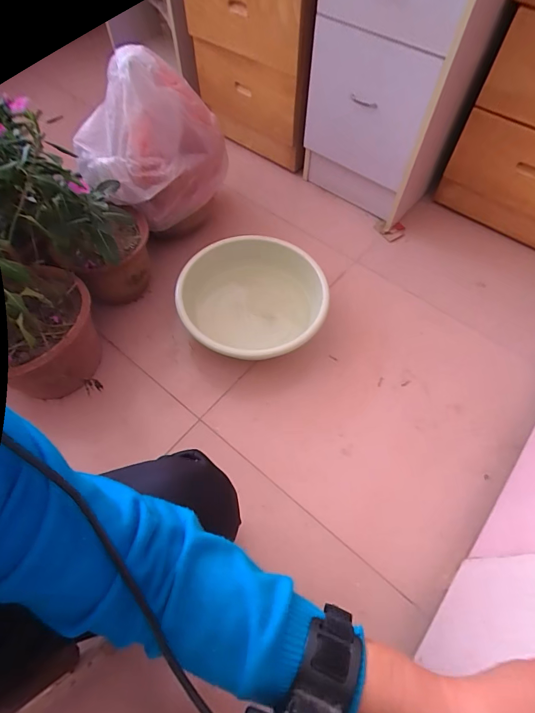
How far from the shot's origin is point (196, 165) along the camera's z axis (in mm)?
878

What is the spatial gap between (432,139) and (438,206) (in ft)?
0.776

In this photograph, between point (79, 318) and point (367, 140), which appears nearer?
point (79, 318)

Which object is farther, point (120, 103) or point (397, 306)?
point (397, 306)

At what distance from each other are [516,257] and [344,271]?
519 mm

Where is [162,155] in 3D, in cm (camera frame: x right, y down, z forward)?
(-23.4, -44.8, 83.8)

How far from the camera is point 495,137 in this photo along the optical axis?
951 millimetres

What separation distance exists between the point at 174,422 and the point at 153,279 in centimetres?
40.7

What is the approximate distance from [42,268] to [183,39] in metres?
0.884

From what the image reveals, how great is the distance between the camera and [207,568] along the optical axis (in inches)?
10.60

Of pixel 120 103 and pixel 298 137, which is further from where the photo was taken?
pixel 298 137

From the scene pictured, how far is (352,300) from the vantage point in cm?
100.7

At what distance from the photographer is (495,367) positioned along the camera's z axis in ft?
3.054

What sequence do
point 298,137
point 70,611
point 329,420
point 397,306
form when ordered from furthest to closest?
point 298,137 > point 397,306 > point 329,420 > point 70,611

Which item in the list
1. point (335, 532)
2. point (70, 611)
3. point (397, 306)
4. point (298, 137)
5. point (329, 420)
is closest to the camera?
point (70, 611)

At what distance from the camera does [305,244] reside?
1125 millimetres

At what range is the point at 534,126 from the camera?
880 millimetres

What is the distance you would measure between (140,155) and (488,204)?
3.147 ft

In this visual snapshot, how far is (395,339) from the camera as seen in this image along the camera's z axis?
0.953 m

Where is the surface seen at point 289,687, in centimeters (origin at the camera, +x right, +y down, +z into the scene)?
(1.4, 21.2, 24.1)

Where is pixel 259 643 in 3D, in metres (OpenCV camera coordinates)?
(-0.005, 0.186, 0.244)

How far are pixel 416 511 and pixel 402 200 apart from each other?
2.840 feet

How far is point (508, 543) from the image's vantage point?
22.07 inches
